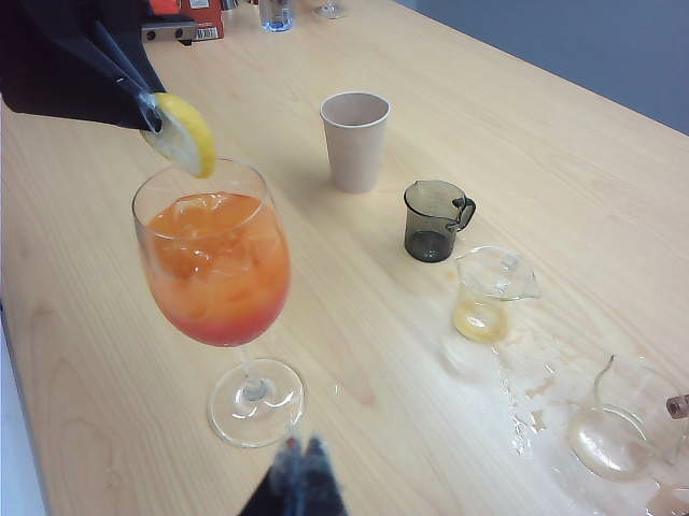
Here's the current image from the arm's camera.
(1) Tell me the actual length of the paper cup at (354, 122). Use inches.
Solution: roughly 4.4 inches
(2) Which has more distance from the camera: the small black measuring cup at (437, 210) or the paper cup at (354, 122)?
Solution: the paper cup
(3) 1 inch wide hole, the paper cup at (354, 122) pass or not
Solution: no
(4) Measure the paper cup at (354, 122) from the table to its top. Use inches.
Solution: roughly 3.6 inches
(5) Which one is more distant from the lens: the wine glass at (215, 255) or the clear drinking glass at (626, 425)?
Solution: the clear drinking glass
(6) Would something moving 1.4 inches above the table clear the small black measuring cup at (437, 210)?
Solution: no
